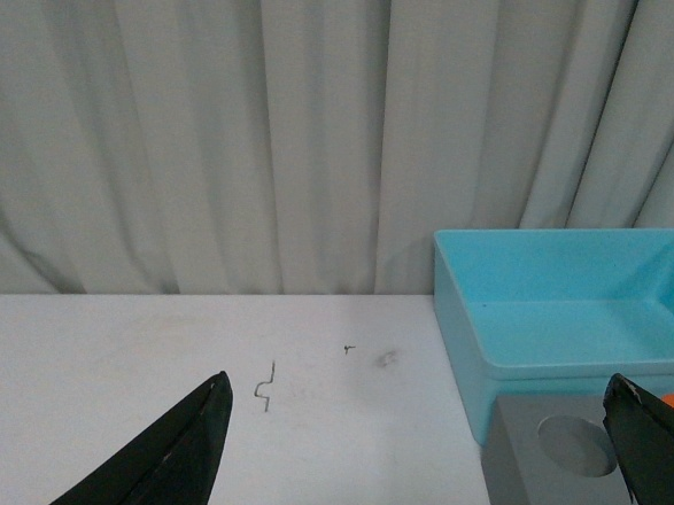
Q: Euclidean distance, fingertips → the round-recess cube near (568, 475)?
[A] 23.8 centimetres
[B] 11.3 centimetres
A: [A] 23.8 centimetres
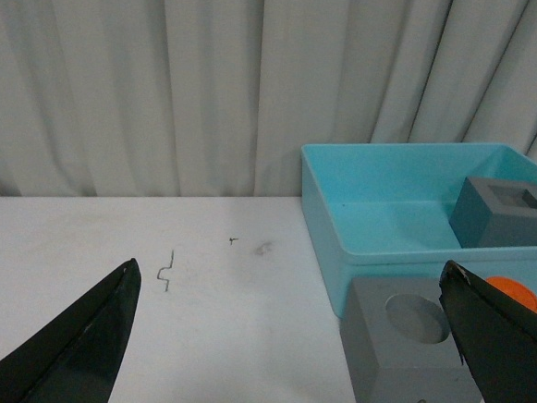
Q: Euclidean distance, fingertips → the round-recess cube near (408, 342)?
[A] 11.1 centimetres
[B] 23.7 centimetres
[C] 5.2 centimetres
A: [B] 23.7 centimetres
